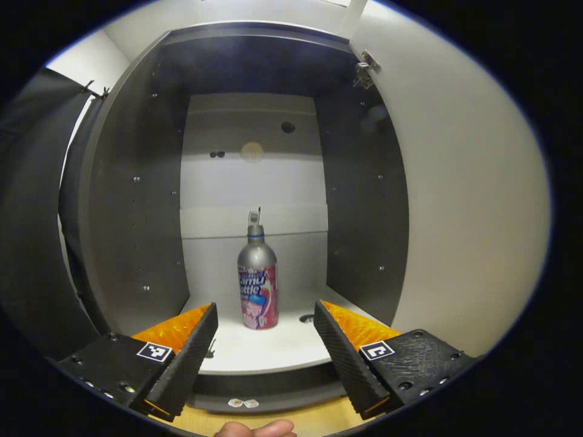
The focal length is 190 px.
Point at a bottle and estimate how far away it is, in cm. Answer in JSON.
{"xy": [256, 261], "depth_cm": 26.4}
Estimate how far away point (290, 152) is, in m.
0.442
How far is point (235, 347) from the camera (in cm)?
22.0
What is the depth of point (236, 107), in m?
0.425
